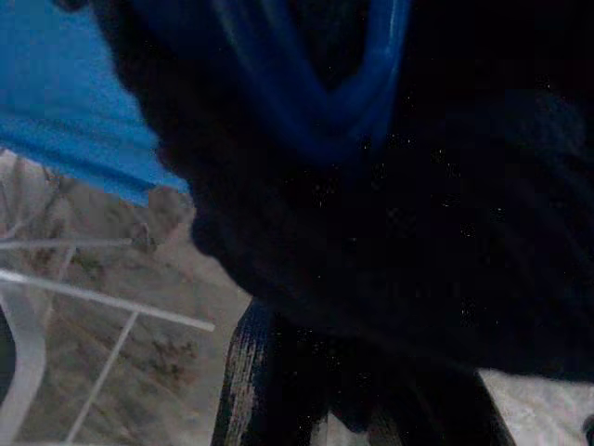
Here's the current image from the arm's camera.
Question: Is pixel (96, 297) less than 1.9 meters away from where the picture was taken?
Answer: Yes.

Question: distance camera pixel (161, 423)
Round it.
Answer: That's 98 centimeters.

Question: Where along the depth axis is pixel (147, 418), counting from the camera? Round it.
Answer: Roughly 101 centimeters from the viewpoint.

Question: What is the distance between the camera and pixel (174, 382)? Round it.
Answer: Estimated at 98 centimeters.

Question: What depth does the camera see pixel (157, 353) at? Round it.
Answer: Its depth is about 102 centimeters.

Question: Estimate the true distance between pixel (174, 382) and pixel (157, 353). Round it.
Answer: About 9 centimeters.

